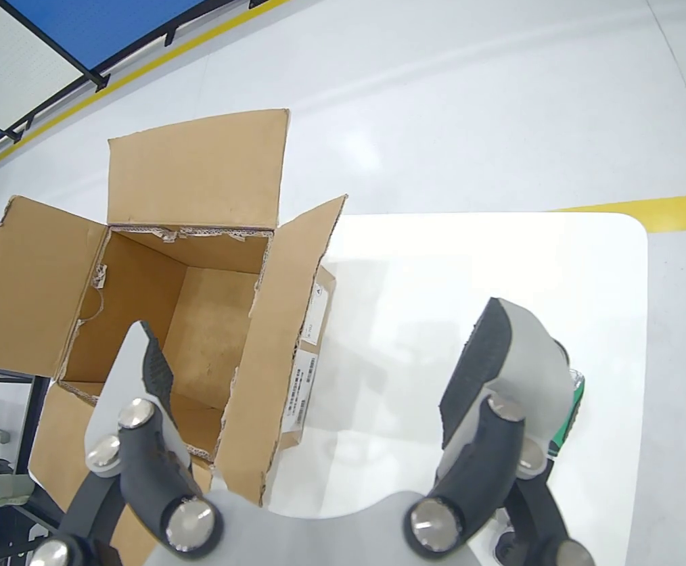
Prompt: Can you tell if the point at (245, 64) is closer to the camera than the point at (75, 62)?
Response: Yes

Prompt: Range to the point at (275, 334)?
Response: I'd estimate 28.7 centimeters.

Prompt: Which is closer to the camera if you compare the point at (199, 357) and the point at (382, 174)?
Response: Going with the point at (199, 357).

